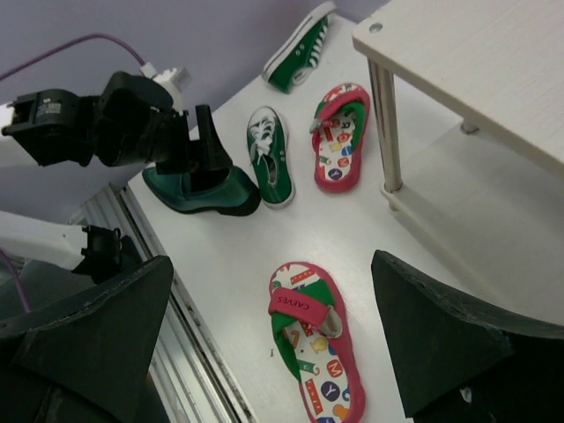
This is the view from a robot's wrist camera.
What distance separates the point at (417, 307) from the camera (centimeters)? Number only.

9.9

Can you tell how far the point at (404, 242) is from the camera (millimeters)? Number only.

574

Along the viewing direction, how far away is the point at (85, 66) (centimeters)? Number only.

69.6

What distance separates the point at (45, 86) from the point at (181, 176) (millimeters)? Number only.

318

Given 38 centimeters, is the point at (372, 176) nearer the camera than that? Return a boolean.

false

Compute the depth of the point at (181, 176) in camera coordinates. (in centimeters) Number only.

69.7

